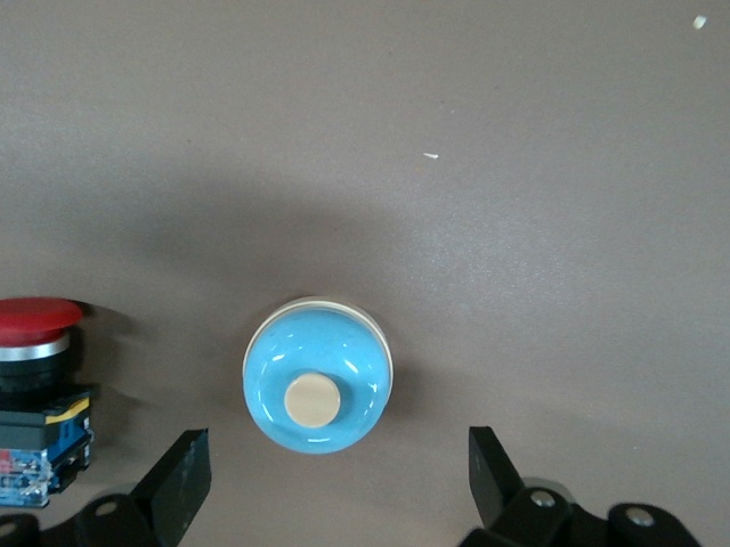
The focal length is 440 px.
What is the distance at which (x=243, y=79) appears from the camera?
18.6 centimetres

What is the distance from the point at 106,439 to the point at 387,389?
13.1 centimetres

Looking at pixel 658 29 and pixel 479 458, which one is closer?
pixel 479 458

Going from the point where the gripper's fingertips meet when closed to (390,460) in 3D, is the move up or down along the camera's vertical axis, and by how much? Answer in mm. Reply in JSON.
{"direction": "down", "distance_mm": 26}

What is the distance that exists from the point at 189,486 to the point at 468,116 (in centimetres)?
17.4

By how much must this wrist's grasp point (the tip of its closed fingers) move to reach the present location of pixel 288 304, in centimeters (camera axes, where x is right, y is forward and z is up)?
(-2.3, 2.6, 4.7)

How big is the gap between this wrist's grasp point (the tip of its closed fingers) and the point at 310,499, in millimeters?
62

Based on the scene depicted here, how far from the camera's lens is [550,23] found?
0.188 meters

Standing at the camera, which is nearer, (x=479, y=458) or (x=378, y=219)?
(x=479, y=458)

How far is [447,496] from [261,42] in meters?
0.219

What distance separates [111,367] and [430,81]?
188mm

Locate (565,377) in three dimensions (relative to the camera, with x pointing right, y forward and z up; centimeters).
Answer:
(9.1, 20.2, -4.7)

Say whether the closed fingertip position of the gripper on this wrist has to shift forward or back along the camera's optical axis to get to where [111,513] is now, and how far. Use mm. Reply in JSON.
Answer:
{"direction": "back", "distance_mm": 63}

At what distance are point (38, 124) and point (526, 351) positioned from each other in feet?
0.768

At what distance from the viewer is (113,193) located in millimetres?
189

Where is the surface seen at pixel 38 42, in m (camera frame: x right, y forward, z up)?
(-0.137, 0.183, 0.097)

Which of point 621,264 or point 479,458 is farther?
point 621,264

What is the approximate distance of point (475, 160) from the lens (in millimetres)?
192

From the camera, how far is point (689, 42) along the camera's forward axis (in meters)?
0.190

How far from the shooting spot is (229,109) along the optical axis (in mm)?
187

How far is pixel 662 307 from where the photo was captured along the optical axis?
0.200 meters

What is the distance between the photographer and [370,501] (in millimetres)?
205

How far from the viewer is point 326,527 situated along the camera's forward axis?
20.5 cm

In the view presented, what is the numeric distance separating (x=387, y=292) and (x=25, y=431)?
0.152m

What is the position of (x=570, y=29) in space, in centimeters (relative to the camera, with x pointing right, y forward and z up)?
(8.7, 18.8, 10.6)
